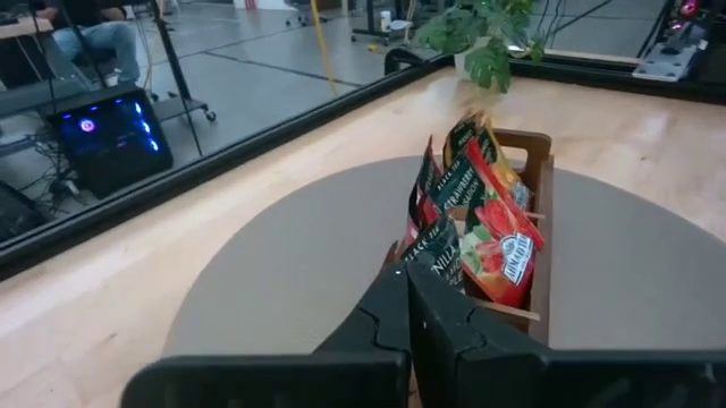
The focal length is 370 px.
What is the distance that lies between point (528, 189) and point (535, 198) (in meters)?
0.02

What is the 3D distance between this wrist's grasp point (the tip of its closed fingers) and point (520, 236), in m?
0.11

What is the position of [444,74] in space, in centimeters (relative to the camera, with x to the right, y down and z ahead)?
(13.1, -22.5, 61.7)

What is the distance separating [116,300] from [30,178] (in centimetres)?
249.7

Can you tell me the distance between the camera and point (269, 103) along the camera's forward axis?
3.00 m

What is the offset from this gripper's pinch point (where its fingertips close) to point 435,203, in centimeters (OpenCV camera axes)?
(2.1, -2.1, 5.7)

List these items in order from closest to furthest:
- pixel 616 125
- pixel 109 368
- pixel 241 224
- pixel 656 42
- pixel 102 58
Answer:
1. pixel 109 368
2. pixel 241 224
3. pixel 616 125
4. pixel 656 42
5. pixel 102 58

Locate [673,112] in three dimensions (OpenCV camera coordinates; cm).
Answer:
(36.9, -11.4, 43.6)

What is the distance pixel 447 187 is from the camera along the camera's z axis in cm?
17.5

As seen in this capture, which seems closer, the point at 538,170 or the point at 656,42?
the point at 538,170

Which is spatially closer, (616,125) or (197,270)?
(197,270)

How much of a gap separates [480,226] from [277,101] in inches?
120.94

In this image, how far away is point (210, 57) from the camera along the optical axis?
4318mm

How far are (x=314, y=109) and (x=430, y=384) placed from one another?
44.1cm

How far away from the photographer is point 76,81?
2000mm

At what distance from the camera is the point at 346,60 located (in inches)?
153.06

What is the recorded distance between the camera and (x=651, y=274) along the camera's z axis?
9.39 inches

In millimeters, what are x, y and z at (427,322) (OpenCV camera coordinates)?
(13, 24, 77)

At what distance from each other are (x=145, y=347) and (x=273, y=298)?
8.0cm

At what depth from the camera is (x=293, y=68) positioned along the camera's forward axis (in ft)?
12.31

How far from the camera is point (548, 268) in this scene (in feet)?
0.61

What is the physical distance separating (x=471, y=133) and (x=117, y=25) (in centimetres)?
323.5

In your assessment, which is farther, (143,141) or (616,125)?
(143,141)

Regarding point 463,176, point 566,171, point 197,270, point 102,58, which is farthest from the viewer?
point 102,58

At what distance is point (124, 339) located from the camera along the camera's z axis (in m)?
0.23

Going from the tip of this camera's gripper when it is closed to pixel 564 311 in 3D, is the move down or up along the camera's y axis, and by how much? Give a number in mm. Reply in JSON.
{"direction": "down", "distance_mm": 43}

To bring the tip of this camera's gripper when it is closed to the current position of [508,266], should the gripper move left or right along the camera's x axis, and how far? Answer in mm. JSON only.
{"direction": "right", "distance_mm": 59}
